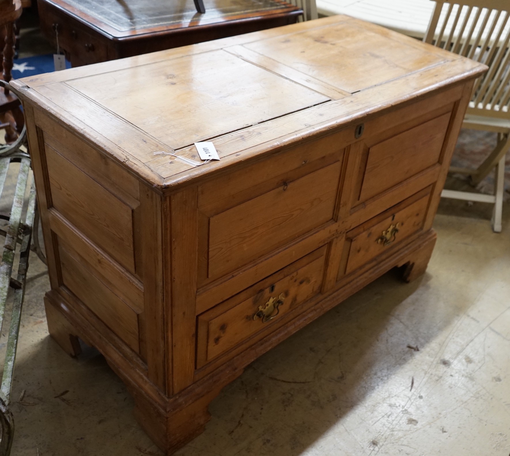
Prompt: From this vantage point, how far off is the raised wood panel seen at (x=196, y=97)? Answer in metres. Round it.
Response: 2.1 meters

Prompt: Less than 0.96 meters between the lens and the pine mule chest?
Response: No

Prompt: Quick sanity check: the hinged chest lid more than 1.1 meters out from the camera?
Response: Yes

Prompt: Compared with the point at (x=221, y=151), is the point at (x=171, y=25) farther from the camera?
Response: Yes

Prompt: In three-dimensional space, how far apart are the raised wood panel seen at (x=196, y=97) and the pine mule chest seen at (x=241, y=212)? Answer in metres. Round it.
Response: 0.3 meters

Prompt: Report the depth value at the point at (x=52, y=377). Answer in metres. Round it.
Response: 2.4 meters

